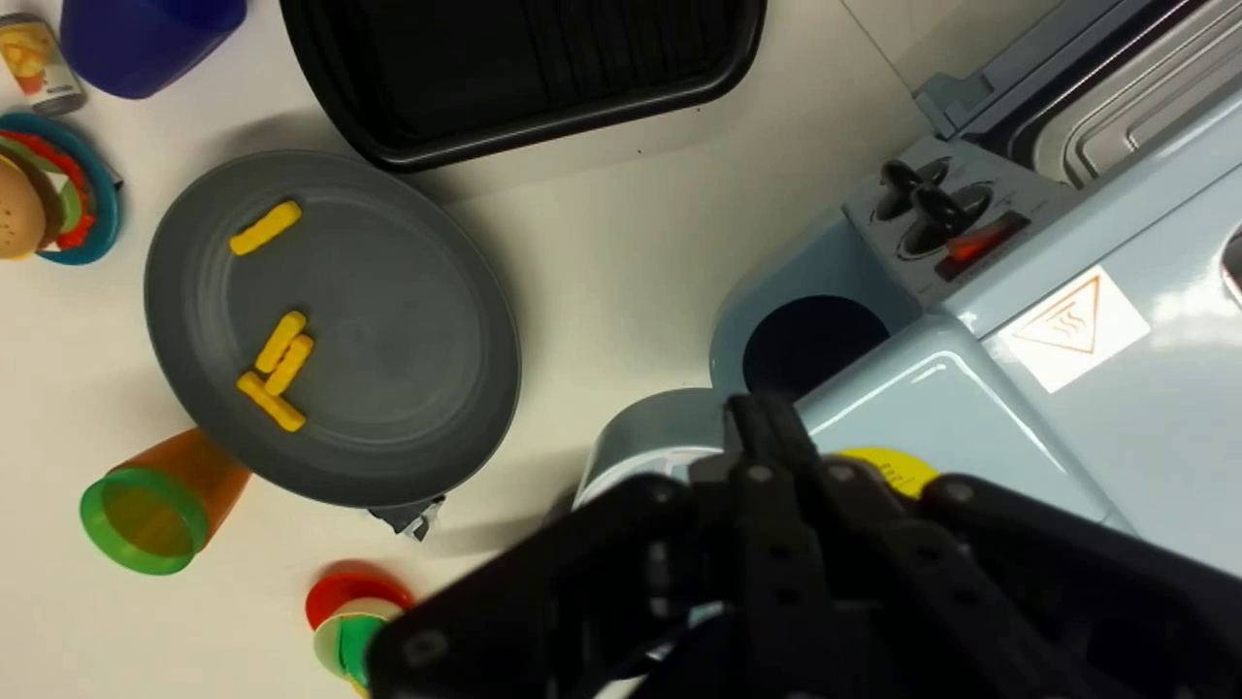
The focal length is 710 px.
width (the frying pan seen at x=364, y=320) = 25 centimetres.
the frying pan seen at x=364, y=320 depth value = 48 centimetres.
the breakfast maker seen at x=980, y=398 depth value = 24 centimetres.
